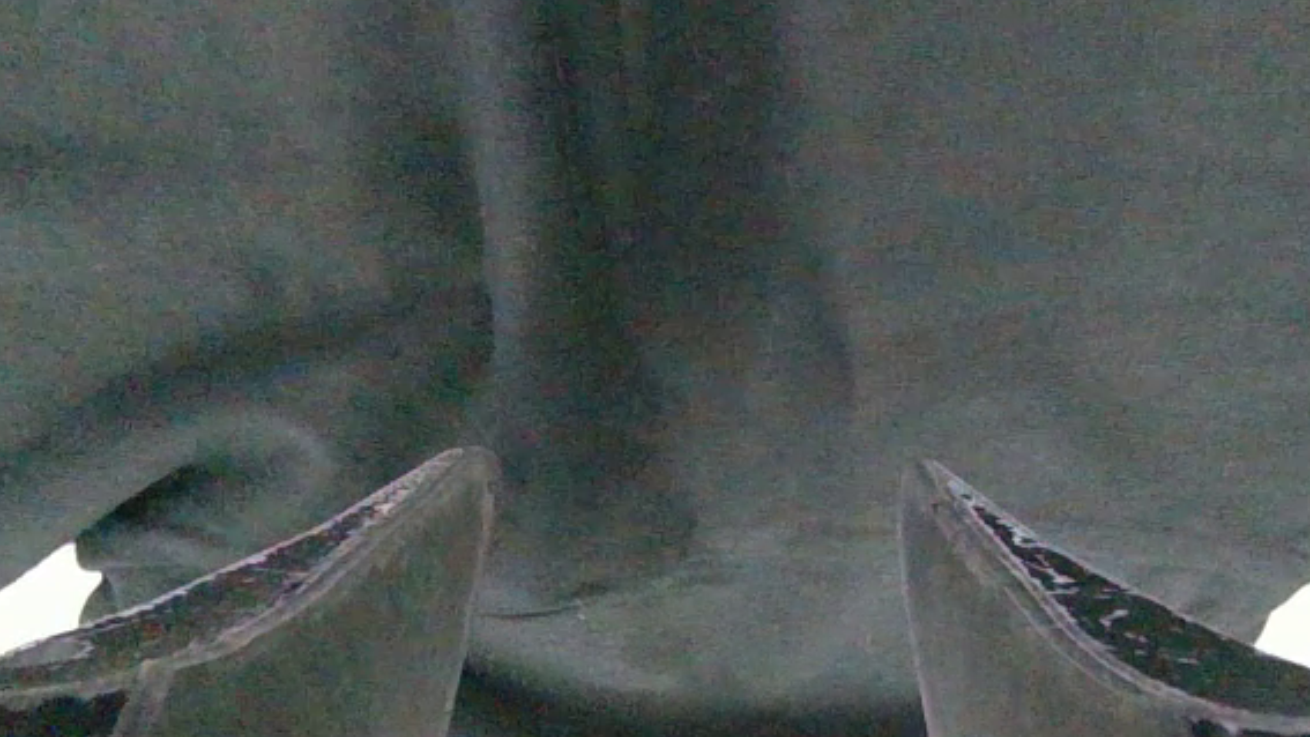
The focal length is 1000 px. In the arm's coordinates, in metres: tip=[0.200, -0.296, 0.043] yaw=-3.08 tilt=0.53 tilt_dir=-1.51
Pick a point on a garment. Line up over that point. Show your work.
Garment: at (819, 142)
Where the gripper would land: (697, 408)
Gap right in the image ≈ 0.019 m
Gap up in the image ≈ 0.046 m
Image right, in the arm's axes = (cos(yaw), sin(yaw)) = (cos(-3.08), sin(-3.08)) = (-0.998, -0.062)
Image up, in the arm's axes = (-sin(yaw), cos(yaw)) = (0.062, -0.998)
Move = gap right * image right + gap up * image up = 0.019 * (-0.998, -0.062) + 0.046 * (0.062, -0.998) = (-0.016, -0.047) m
Target = tip + move = (0.200, -0.296) + (-0.016, -0.047) = (0.184, -0.343) m
Length of the move = sqrt((-0.016)^2 + (-0.047)^2) = 0.050 m
Lined up to begin with (within 0.02 m)? 0.050 >= 0.02, so no
